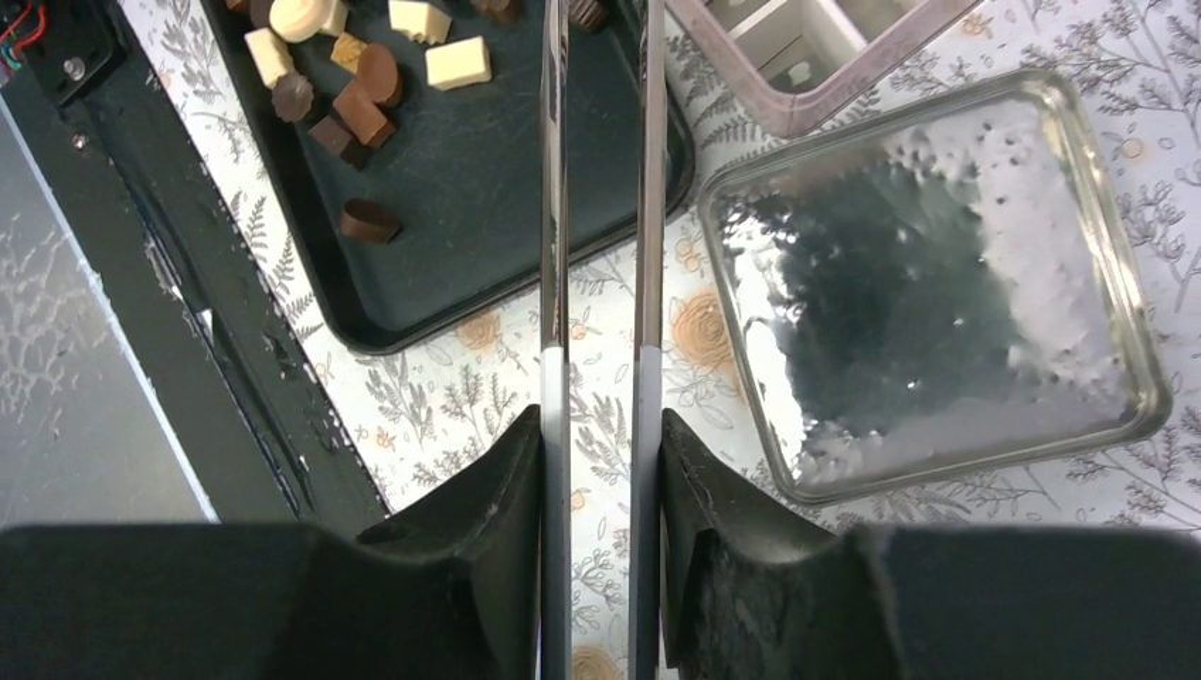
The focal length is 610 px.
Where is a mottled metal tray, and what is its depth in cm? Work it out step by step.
Pixel: (924, 258)
Opposite edges: (883, 116), (978, 467)
Size in the image = √((978 − 883)² + (467 − 116)²) = 364 px
Actual size ≈ 18.7 cm
Distance from the camera = focal length × actual size ÷ size in the image = 610 × 18.7 ÷ 364 = 31.3 cm
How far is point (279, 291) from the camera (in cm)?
40.8
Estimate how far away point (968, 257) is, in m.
0.31
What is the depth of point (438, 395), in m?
0.38
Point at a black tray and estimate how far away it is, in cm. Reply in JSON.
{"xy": [452, 173], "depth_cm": 37.5}
